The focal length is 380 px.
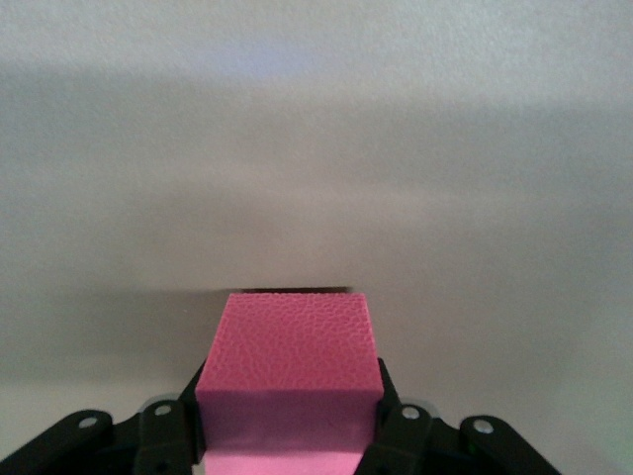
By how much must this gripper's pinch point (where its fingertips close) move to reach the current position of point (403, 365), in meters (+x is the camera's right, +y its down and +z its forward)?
(0.053, 0.002, 0.033)

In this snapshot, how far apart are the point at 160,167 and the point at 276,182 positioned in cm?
4.5

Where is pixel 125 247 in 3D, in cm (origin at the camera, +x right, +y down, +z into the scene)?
(-8.2, 0.3, 16.1)

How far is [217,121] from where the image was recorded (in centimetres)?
14.1

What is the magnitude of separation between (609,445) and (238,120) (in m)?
0.288

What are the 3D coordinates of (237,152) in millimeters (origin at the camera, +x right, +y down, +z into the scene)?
(-31, -34, 146)

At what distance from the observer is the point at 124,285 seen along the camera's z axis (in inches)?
6.64

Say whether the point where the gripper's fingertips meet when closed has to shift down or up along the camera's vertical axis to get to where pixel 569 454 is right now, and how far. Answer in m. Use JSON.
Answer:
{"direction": "down", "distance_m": 0.071}

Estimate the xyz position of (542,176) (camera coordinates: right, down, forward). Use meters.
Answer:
(0.093, -0.027, 0.158)

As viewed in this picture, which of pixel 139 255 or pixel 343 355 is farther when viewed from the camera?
pixel 139 255

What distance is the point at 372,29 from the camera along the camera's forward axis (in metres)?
0.131

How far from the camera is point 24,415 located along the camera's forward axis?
0.649 ft

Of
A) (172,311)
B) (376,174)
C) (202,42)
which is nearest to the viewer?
(202,42)

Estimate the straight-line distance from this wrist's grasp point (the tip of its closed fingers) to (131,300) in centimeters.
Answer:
8.3

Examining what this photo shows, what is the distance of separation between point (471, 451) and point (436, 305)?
0.286 feet

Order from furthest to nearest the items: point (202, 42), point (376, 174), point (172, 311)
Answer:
point (172, 311)
point (376, 174)
point (202, 42)

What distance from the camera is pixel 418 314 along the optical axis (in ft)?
0.605

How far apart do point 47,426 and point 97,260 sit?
0.359 ft

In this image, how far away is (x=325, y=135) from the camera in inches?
5.71

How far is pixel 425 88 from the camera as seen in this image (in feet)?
0.460

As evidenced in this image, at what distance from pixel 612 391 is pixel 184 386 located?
23.7 cm

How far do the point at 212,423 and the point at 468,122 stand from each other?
0.459 feet

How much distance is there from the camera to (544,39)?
0.136 meters

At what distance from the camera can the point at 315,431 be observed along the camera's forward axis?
125mm

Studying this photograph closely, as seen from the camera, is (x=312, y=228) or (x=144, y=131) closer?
(x=144, y=131)

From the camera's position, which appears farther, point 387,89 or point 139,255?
point 139,255

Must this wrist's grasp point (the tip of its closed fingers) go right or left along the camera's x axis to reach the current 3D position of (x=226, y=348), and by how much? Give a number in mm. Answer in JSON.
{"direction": "left", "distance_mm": 22}
